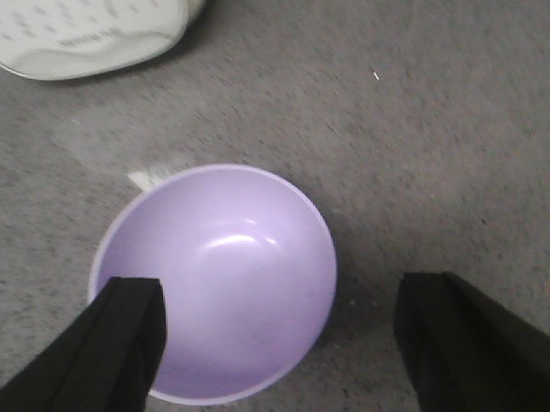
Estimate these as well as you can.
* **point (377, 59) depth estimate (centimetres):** 37
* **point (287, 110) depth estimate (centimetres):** 35
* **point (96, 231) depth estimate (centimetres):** 33
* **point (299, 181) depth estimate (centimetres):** 33
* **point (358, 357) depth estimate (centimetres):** 28
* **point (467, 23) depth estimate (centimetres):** 38
